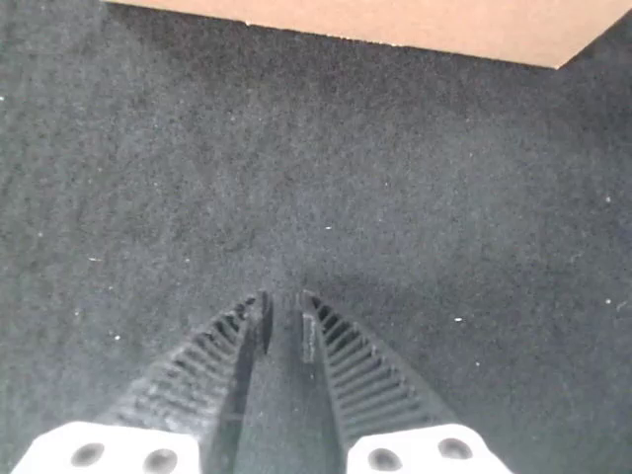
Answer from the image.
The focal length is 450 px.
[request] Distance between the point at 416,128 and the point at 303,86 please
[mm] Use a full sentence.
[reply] The actual distance between the point at 416,128 and the point at 303,86 is close to 41 mm.
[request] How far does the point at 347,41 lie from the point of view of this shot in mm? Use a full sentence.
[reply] The point at 347,41 lies at roughly 154 mm from the camera.
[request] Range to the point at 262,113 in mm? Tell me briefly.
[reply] The depth of the point at 262,113 is 149 mm.
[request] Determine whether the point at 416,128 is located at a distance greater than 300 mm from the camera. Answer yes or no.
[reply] no
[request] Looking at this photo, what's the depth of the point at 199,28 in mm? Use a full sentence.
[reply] From the lens, the point at 199,28 is about 159 mm away.
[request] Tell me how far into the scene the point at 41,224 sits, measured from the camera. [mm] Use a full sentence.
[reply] The camera's distance to the point at 41,224 comes out to 151 mm.
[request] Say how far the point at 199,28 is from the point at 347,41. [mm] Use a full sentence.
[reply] The estimated distance from the point at 347,41 to the point at 199,28 is 52 mm.
